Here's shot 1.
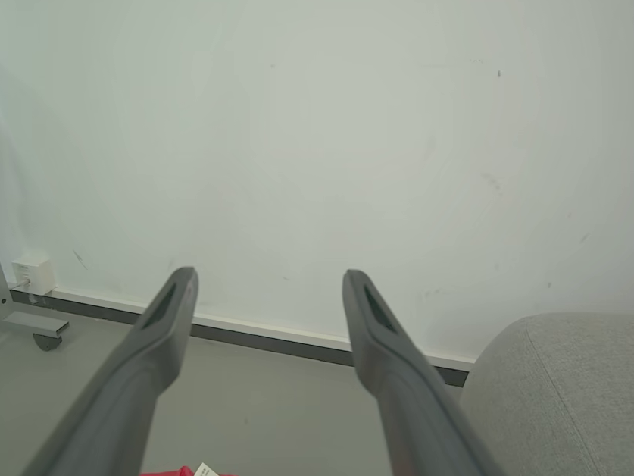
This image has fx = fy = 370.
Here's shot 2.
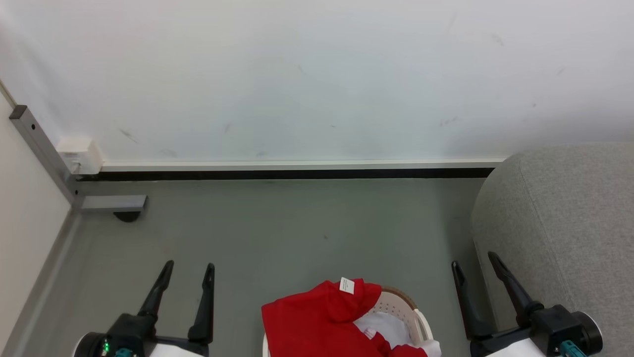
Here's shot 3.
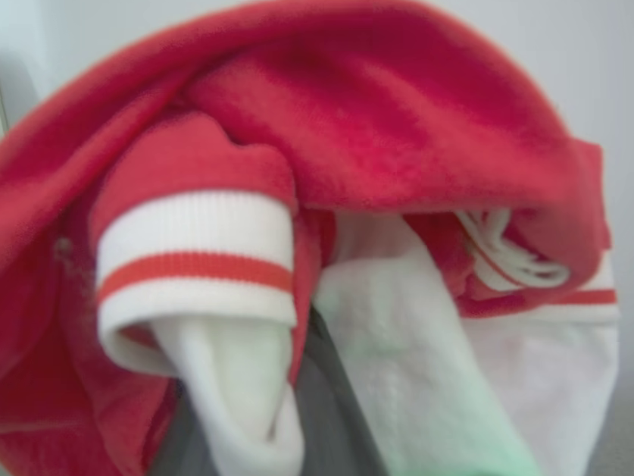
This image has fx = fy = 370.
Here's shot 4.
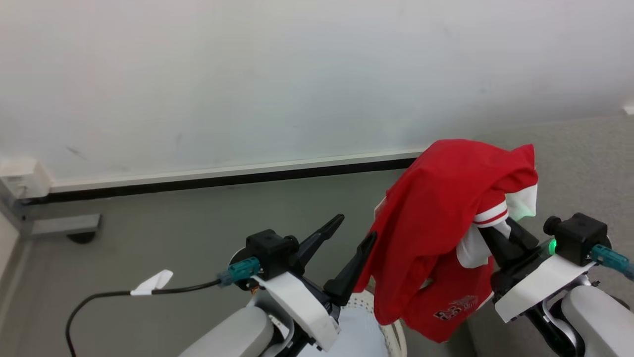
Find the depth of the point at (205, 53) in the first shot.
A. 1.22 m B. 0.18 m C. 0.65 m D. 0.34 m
C. 0.65 m
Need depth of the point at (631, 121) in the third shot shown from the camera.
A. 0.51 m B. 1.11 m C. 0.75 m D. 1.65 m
A. 0.51 m
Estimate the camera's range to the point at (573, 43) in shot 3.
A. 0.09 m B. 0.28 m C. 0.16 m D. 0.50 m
D. 0.50 m
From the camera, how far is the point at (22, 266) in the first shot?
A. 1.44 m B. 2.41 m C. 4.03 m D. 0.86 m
D. 0.86 m
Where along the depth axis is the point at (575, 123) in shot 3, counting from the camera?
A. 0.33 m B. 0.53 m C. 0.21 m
B. 0.53 m
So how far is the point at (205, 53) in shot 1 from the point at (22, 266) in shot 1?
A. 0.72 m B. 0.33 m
A. 0.72 m
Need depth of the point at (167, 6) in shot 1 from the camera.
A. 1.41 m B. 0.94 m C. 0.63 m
C. 0.63 m
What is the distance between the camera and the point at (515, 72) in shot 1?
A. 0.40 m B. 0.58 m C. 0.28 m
B. 0.58 m
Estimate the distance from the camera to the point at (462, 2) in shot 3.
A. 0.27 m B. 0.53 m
B. 0.53 m
